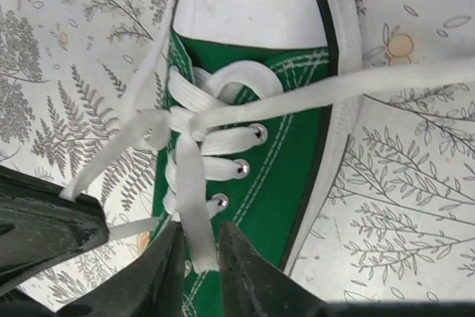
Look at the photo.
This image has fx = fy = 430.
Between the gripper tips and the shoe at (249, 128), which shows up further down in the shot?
In the shot, the gripper tips appear further down.
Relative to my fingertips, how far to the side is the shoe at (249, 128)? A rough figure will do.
About 20mm to the right.
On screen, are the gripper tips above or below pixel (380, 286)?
The gripper tips appear above pixel (380, 286) in the photo.
